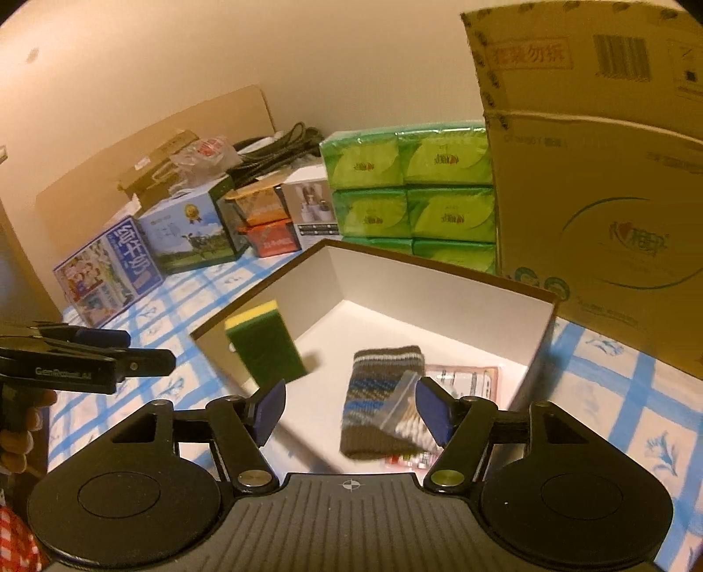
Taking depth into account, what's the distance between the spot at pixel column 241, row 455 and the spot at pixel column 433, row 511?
4.3 cm
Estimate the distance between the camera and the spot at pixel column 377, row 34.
84.0 cm
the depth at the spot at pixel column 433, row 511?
4.8 cm
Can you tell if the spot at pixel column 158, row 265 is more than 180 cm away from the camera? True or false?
False
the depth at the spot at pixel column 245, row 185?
121.2 cm
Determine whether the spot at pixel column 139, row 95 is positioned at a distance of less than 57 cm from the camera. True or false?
False
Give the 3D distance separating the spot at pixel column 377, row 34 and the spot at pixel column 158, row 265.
102.9 cm
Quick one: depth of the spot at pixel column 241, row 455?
6.5 cm
